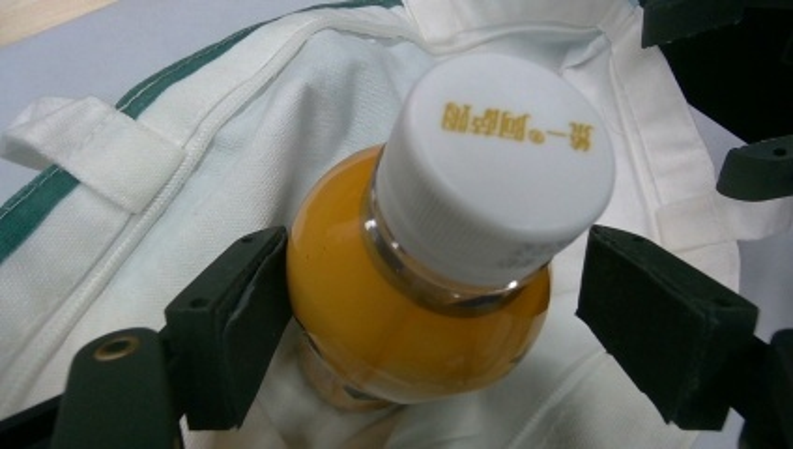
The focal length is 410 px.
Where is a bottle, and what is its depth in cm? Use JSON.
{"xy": [436, 221], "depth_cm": 4.4}
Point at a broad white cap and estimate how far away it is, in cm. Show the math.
Position in the image: (494, 176)
Edge pixels: (450, 278), (543, 67)
Apparent size = sqrt((543 - 450)^2 + (278 - 67)^2) = 231 px
Actual size: about 2.8 cm
Depth = focal length * actual size / apparent size = 410 * 2.8 / 231 = 5.0 cm
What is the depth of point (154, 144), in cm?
12.3
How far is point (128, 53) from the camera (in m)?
0.244
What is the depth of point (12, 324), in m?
0.106
